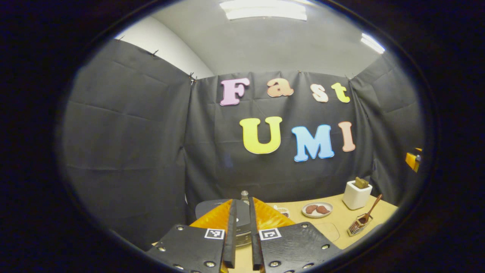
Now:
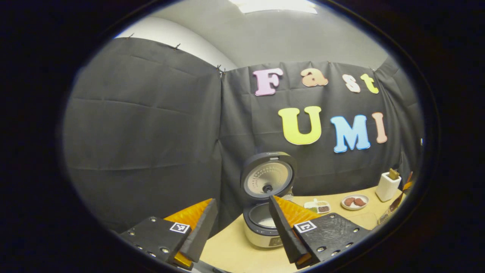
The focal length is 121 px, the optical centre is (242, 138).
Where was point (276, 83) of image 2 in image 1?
[241, 93]
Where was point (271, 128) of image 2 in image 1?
[232, 137]
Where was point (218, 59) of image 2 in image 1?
[193, 66]
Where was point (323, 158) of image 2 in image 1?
[283, 167]
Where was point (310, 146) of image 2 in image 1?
[269, 156]
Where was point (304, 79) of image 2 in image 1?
[269, 89]
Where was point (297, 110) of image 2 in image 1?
[257, 121]
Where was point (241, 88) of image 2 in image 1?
[208, 98]
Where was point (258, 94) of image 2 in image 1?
[223, 104]
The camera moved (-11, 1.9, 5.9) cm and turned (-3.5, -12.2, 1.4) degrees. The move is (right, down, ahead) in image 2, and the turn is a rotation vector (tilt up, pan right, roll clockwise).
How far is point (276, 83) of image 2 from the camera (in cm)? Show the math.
Match in image 1: (241, 93)
Lens distortion: too large to triangulate
Estimated depth ≈ 101.2 cm
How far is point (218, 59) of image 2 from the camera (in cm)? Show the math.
Match in image 1: (193, 66)
Lens distortion: too large to triangulate
Estimated depth ≈ 236.8 cm
